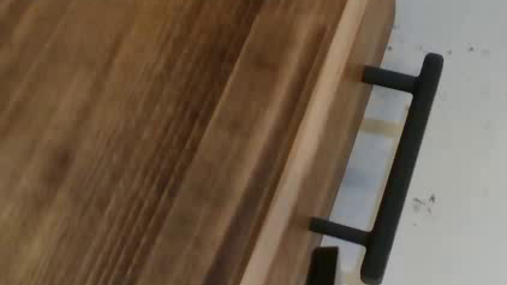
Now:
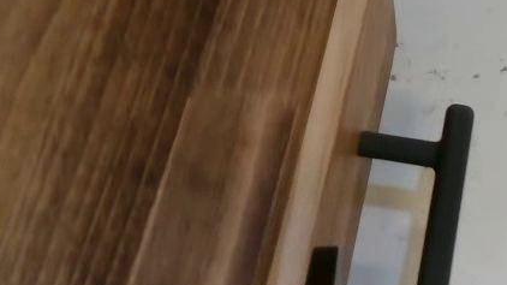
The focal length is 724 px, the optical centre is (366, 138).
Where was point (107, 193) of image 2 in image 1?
[202, 64]
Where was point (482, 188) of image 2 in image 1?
[445, 126]
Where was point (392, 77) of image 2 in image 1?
[389, 47]
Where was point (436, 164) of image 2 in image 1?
[414, 91]
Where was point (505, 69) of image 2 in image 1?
[470, 49]
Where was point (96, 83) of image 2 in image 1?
[197, 1]
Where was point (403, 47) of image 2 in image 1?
[398, 29]
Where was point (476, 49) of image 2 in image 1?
[451, 34]
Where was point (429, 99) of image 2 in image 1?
[413, 63]
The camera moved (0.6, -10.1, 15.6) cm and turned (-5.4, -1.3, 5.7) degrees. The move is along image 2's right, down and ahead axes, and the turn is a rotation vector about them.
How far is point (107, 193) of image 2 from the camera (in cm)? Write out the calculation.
Match in image 1: (202, 64)
Lens distortion: small
With the camera's turn undone = (202, 64) rotated by (5.4, 1.3, -5.7) degrees = (207, 11)
Shift in y = 11 − 193 = -182 px
Pixels from centre = 11 − 138 = -127 px
Depth = (focal length × move down − pixels from centre × move ahead) ÷ shift = (724 × (-10.1) − (-127) × 15.6) ÷ (-182) = (-7312.4 − (-1981.2)) ÷ (-182) = -5331.2 ÷ (-182) = 29.3 cm
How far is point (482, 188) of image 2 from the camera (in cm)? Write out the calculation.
Match in image 1: (445, 126)
Lens distortion: small
With the camera's turn undone = (445, 126) rotated by (5.4, 1.3, -5.7) degrees = (457, 49)
Shift in y = 49 − 188 = -139 px
Pixels from centre = 49 − 138 = -89 px
Depth = (focal length × move down − pixels from centre × move ahead) ÷ shift = (724 × (-10.1) − (-89) × 15.6) ÷ (-139) = (-7312.4 − (-1388.4)) ÷ (-139) = -5924 ÷ (-139) = 42.6 cm
